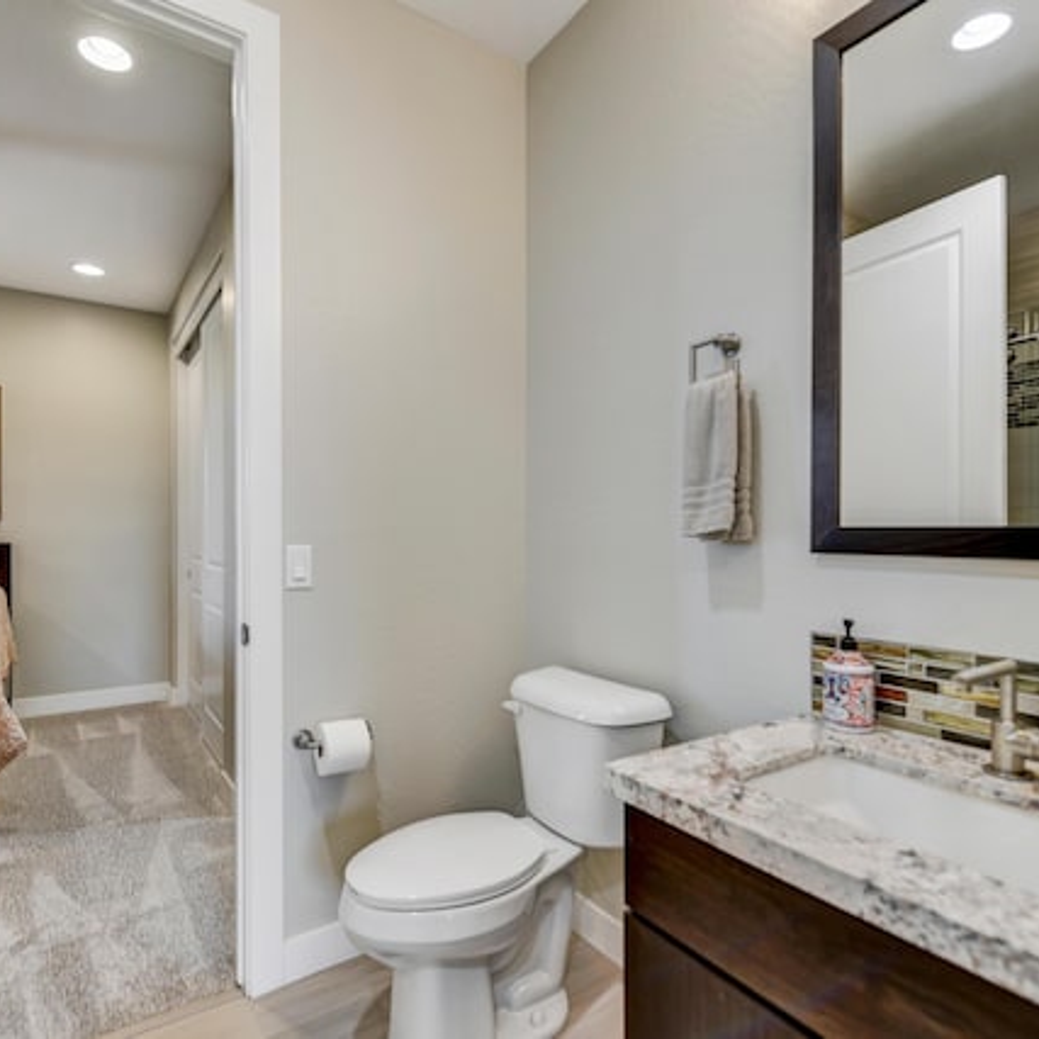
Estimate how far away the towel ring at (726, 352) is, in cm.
140.2
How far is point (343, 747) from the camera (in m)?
1.581
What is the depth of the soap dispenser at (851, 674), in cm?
111.2
